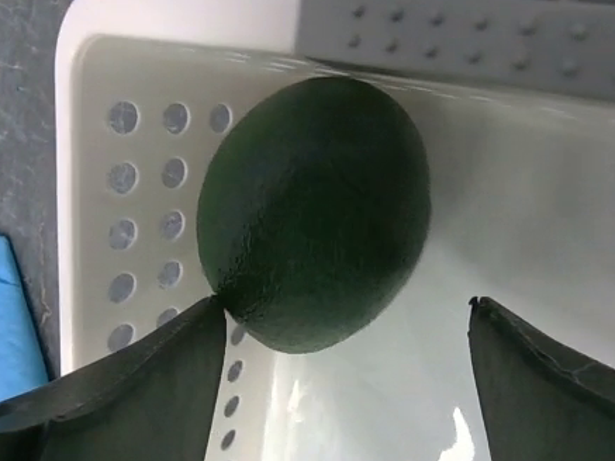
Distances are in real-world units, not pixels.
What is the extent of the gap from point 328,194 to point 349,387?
0.099 m

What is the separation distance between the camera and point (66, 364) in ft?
0.476

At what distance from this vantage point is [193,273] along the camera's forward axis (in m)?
0.167

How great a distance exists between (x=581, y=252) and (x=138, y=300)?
0.395ft

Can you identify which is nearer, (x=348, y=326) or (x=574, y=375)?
(x=574, y=375)

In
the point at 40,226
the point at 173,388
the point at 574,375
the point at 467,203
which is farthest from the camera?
the point at 40,226

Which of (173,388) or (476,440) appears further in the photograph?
(476,440)

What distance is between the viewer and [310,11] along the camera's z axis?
92 millimetres

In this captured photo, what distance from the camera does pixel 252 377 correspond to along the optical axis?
0.672 ft

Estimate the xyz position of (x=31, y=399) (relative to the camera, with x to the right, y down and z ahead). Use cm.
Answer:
(-4.1, 2.5, 8.4)

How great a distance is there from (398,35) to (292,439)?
6.81 inches

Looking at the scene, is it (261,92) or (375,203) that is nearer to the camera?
(375,203)

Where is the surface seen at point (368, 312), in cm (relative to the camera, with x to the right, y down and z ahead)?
(1.5, 2.0, 13.4)

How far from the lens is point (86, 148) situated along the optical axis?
0.433ft

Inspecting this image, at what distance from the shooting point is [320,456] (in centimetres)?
20.9

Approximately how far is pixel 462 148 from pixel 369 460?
11.7 centimetres

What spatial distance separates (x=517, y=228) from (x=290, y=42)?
8.7 centimetres

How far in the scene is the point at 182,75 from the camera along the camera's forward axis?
14.3 cm

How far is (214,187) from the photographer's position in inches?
5.22

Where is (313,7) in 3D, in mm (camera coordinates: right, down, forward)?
(1, -37, 92)

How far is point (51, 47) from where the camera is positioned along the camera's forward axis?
265 mm

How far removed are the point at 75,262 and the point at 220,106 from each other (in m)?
0.056

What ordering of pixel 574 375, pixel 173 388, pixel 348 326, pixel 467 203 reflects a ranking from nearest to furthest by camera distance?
1. pixel 574 375
2. pixel 173 388
3. pixel 348 326
4. pixel 467 203
